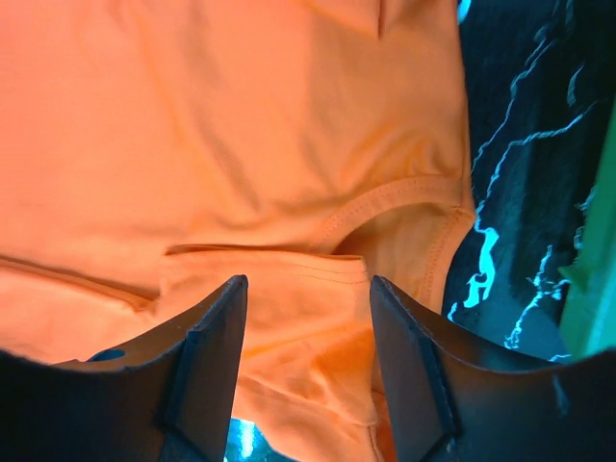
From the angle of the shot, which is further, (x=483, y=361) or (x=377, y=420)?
(x=377, y=420)

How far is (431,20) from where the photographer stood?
18.0 centimetres

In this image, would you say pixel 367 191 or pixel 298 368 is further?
pixel 298 368

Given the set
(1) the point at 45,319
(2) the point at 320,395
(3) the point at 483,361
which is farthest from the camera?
(1) the point at 45,319

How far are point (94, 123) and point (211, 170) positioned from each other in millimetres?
87

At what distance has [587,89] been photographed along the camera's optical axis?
17.7 centimetres

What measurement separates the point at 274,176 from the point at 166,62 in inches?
3.59

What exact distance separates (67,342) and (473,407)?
0.362 m

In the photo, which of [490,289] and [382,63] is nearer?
[382,63]

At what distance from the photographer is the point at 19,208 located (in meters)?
0.287

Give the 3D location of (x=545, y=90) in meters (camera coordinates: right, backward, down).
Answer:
(0.114, -0.181, -0.070)

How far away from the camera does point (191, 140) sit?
0.233m

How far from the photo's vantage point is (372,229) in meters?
0.222

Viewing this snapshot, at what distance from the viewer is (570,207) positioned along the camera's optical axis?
0.197 meters

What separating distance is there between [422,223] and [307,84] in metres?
0.101

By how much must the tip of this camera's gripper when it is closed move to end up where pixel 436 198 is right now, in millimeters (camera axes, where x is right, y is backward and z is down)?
(67, -49, -39)

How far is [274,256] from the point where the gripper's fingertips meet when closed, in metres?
0.089

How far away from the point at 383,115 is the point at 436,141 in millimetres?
31

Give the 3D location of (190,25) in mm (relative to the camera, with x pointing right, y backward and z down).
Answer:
(-68, -208, -117)

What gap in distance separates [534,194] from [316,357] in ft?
0.545

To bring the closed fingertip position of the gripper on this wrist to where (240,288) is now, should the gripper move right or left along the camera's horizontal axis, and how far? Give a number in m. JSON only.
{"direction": "left", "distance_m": 0.024}

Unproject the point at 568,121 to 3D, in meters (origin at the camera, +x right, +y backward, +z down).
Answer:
(0.126, -0.184, -0.056)

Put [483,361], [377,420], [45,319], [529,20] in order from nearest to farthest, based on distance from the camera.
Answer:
[483,361] → [529,20] → [377,420] → [45,319]

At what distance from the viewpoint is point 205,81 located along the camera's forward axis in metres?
0.218

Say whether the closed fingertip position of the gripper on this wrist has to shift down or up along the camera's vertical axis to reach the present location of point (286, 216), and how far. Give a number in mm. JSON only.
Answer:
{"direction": "up", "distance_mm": 31}

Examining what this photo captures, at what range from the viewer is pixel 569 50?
6.83 inches

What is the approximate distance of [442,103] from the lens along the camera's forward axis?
0.627 feet
